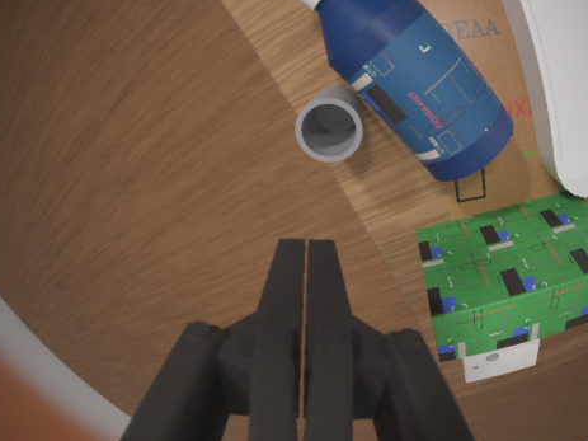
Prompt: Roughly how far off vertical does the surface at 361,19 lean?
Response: 55 deg.

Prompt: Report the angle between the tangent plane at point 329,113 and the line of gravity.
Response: 90 deg.

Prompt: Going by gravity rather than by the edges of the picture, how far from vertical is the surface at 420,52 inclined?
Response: 74 deg.

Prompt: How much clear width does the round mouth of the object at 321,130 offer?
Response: 30 millimetres.

